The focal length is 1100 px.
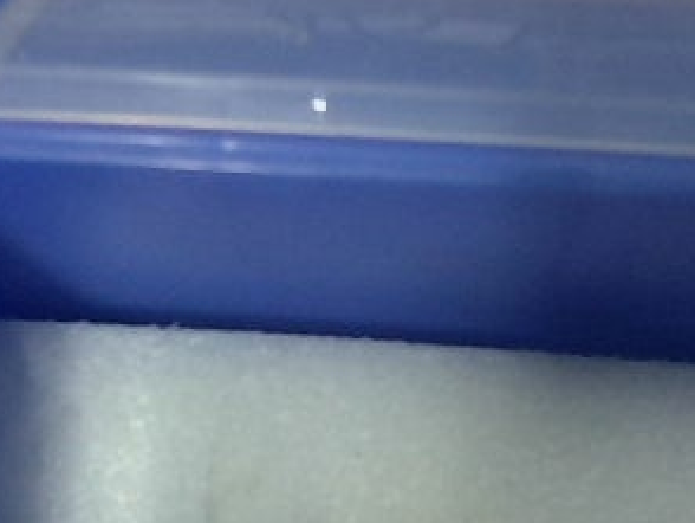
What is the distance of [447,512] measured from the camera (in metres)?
0.164

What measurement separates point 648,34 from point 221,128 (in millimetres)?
57

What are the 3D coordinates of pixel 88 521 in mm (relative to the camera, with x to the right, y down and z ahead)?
(-40, 40, 165)

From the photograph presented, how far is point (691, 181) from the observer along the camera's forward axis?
133 millimetres

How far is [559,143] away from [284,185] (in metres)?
0.033

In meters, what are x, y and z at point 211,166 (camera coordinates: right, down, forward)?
(-0.016, -0.011, 0.134)

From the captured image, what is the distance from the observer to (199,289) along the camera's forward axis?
0.162m

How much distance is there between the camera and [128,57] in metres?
0.138

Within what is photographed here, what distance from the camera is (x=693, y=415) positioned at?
165 mm

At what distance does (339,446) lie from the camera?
0.165 meters

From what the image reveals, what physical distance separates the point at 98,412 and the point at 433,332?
5.3 cm

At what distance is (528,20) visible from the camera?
0.147m

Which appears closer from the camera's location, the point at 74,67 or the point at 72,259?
the point at 74,67

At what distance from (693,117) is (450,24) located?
0.109 feet

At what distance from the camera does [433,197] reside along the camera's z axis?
0.448 feet

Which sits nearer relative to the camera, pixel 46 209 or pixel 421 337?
pixel 46 209

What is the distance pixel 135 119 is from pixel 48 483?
0.064 metres

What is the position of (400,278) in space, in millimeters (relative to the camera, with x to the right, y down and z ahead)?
(7, 2, 155)

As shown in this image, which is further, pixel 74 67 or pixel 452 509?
pixel 452 509

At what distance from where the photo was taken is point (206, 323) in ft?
0.564

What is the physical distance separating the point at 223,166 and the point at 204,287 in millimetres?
32
